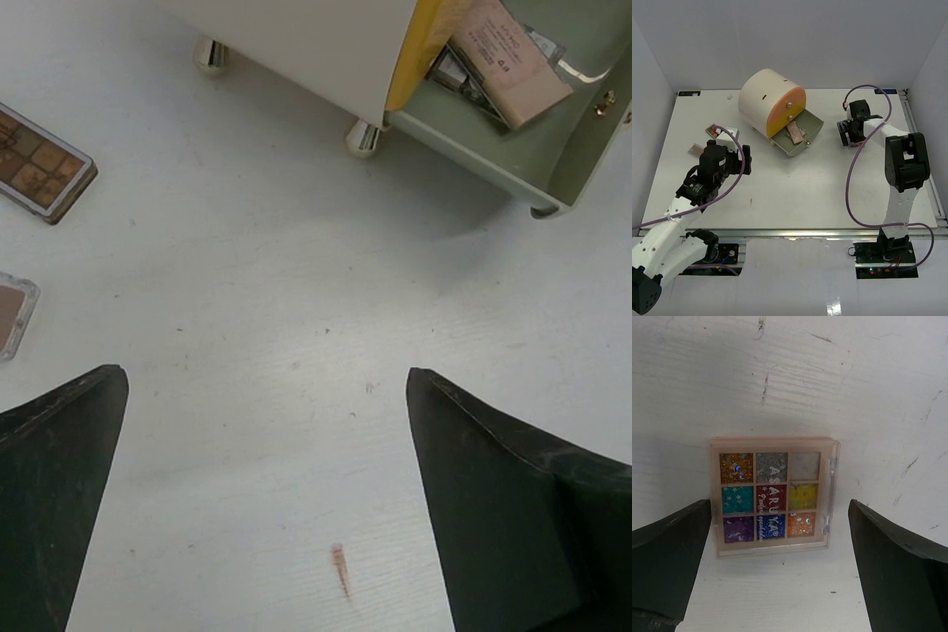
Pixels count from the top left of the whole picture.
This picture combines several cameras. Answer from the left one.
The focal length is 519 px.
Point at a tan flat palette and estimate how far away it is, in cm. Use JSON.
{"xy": [509, 66], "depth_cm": 33.0}
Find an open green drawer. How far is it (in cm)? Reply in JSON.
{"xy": [556, 145], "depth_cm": 35.0}
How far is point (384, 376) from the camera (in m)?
0.330
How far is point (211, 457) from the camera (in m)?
0.315
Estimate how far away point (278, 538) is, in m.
0.305
